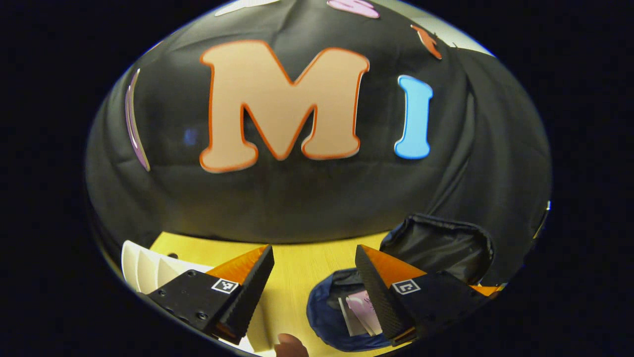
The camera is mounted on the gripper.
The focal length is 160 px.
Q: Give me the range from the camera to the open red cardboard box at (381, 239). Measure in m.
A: I can't spot any open red cardboard box.
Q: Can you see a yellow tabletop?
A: yep
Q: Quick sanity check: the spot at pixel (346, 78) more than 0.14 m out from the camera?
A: yep
